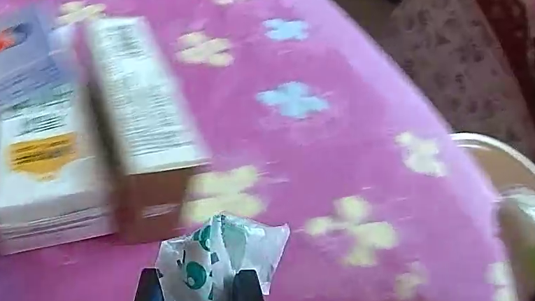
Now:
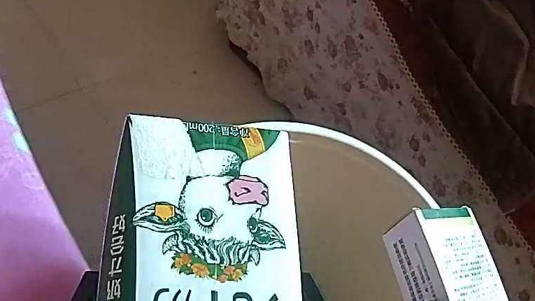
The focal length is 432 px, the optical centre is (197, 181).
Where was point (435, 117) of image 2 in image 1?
out of view
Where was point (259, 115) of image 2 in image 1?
hidden
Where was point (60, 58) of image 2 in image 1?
hidden
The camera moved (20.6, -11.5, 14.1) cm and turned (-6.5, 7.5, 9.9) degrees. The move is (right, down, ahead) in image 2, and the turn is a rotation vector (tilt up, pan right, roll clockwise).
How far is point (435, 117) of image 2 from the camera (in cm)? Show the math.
Match in image 1: out of view, so can't triangulate
Depth by eye ≈ 47.8 cm
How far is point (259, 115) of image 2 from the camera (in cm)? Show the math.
Match in image 1: hidden, so can't triangulate
Depth by eye ≈ 84.2 cm
